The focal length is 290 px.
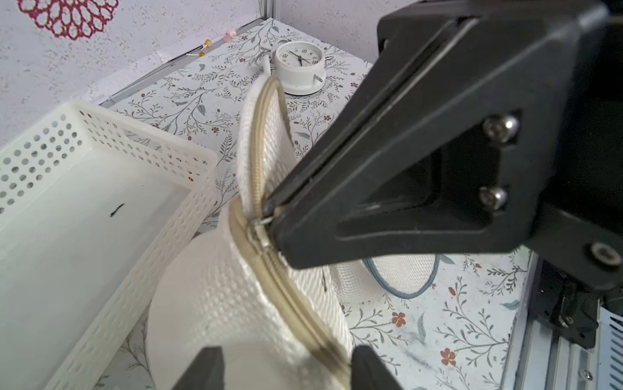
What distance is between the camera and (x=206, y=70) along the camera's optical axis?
595mm

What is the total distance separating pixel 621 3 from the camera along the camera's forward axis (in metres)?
0.08

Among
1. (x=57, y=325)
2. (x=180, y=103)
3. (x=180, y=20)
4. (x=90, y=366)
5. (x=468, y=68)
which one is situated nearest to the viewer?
(x=468, y=68)

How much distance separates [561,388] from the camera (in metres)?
0.35

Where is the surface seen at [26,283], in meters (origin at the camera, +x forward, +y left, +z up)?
(0.318, 0.334, -0.098)

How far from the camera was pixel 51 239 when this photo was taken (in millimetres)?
350

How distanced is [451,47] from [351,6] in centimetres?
71.4

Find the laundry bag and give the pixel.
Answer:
(238,299)

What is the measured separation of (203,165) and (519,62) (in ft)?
1.25

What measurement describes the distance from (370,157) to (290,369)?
66 mm

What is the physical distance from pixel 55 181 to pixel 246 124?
46.3 cm

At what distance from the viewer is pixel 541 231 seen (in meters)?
0.10

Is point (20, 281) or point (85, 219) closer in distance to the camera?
point (20, 281)

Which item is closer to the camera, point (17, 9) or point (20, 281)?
point (20, 281)

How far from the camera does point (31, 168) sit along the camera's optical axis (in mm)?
368

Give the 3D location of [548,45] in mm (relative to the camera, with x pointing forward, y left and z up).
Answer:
(68, -52, 31)

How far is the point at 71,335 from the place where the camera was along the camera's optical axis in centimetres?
29.9

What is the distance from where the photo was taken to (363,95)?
0.297 ft
